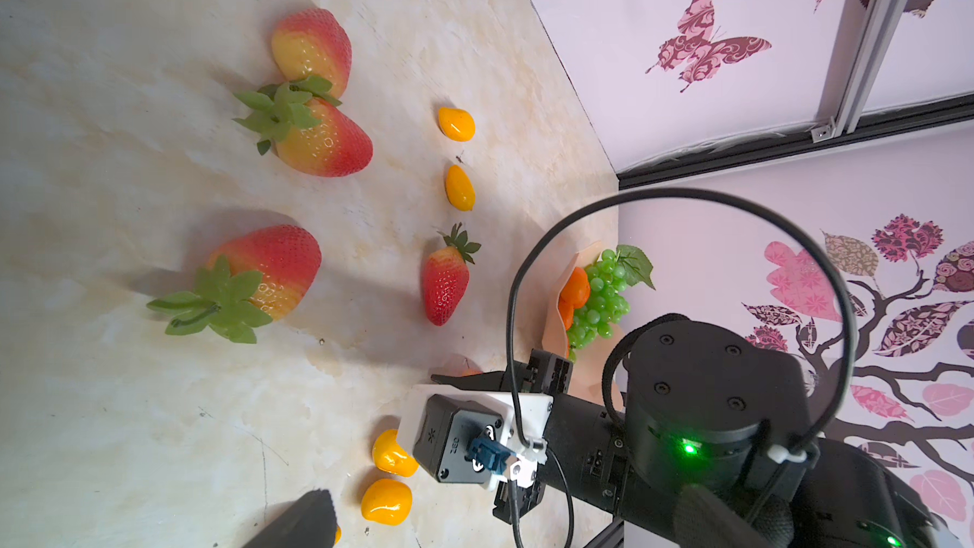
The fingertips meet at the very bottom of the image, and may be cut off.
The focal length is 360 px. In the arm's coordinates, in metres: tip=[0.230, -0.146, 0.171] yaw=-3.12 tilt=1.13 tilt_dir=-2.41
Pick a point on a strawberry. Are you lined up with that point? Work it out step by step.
Strawberry: at (444, 274)
Going straight down, the gripper lands at: (227, 446)
Offset right in the image ≈ 0.123 m
Offset up in the image ≈ 0.101 m
Image right, in the arm's axes = (cos(yaw), sin(yaw)) = (cos(-3.12), sin(-3.12)) = (-1.000, -0.022)
Image up, in the arm's axes = (-sin(yaw), cos(yaw)) = (0.022, -1.000)
Move = offset right * image right + offset up * image up = 0.123 * (-1.000, -0.022) + 0.101 * (0.022, -1.000) = (-0.121, -0.104) m
Goal = tip + move = (0.230, -0.146) + (-0.121, -0.104) = (0.109, -0.250) m
Length of the move = sqrt((-0.121)^2 + (-0.104)^2) = 0.160 m
Lined up (within 0.02 m)? 0.160 >= 0.02, so no
